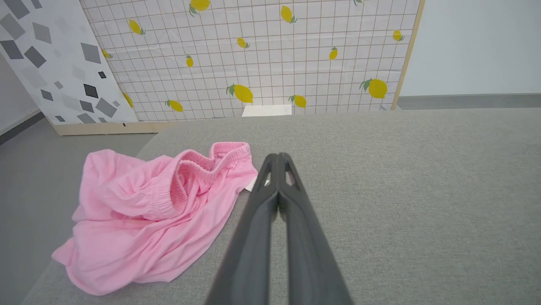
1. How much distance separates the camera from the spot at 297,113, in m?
That's 0.950m.
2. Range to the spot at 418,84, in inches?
Close to 39.5in.
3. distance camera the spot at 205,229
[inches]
Estimated at 8.7in.
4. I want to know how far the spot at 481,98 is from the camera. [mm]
I'd say 1016mm.
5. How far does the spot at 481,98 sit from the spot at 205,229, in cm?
Best guess: 144.5cm.
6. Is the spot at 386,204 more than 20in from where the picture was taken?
No.
